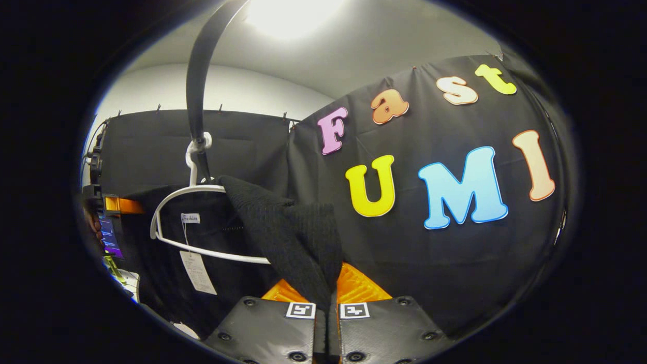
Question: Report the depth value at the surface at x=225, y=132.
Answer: 1.126 m

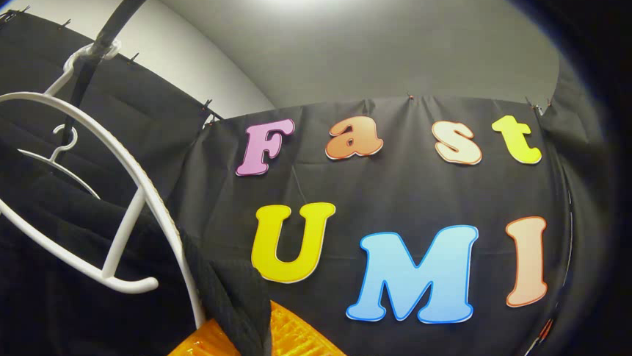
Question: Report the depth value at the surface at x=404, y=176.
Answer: 0.739 m

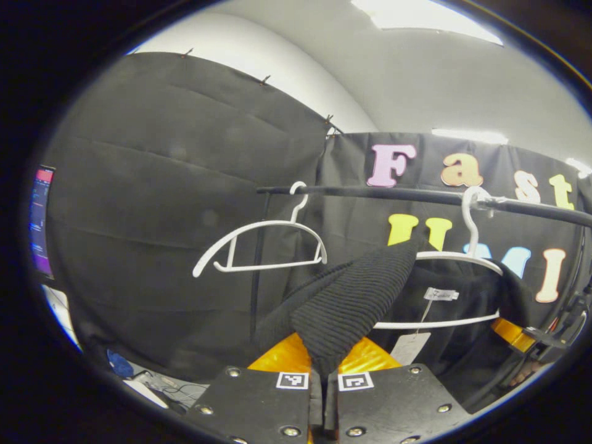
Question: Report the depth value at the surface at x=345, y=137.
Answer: 1.186 m

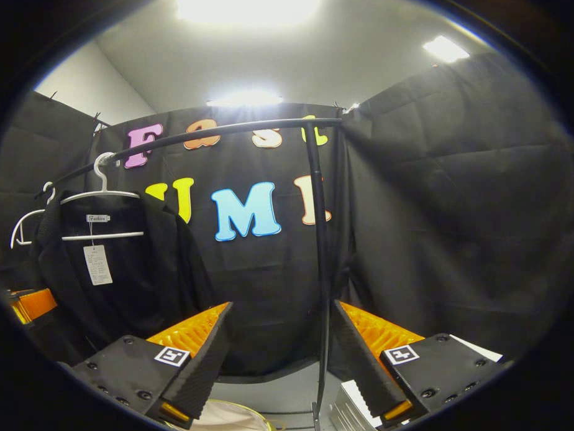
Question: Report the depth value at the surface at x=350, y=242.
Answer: 1.015 m

